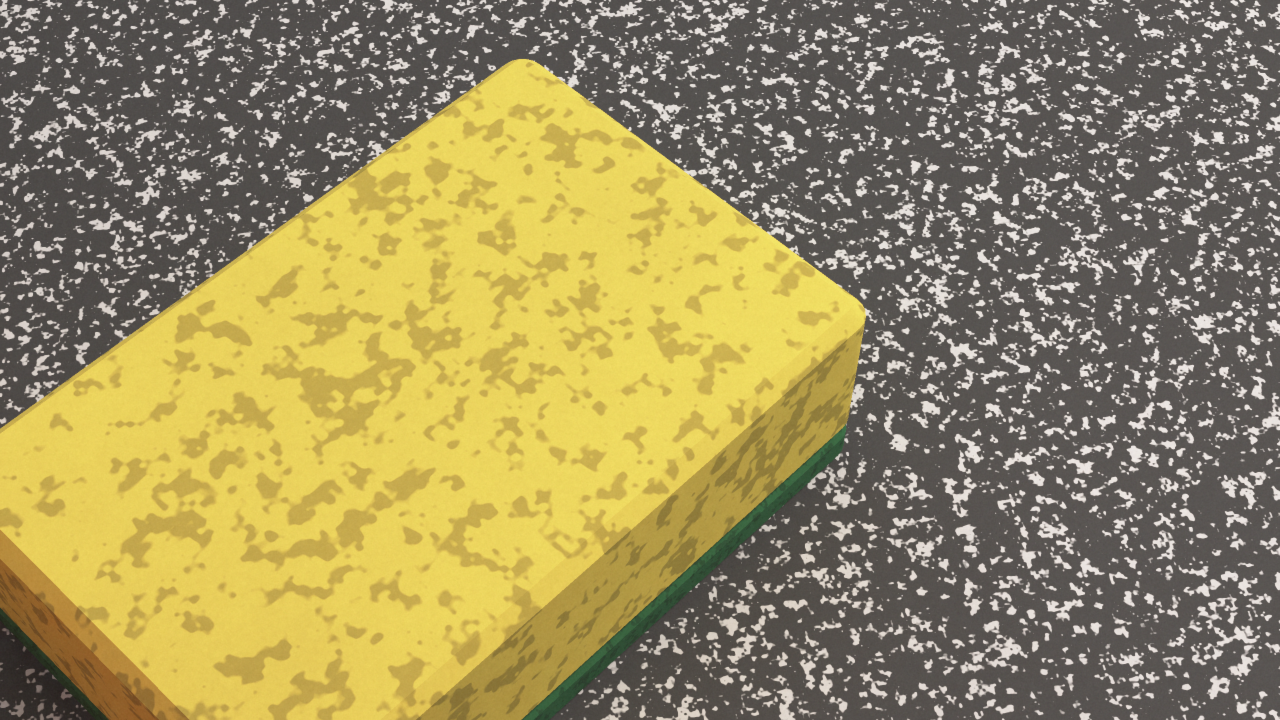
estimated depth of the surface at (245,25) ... 34.2 cm
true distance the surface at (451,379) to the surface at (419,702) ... 4.3 cm
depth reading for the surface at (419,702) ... 23.8 cm
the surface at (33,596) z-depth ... 24.8 cm
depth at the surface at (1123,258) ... 31.8 cm
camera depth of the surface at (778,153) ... 32.8 cm
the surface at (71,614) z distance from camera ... 24.4 cm
